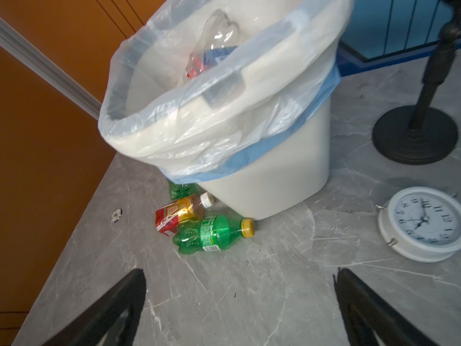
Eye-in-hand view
Prompt: So in this frame, is the gripper off to the left or the right of the green bottle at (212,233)?
Response: right

Prompt: Does a forward move of 0.15 metres leave the gripper's fingertips short of the yellow cap at (247,224)? (Y/N)
Response: Y

Prompt: Which direction should the gripper move sideways to line up with the yellow cap at (247,224)?
Response: right

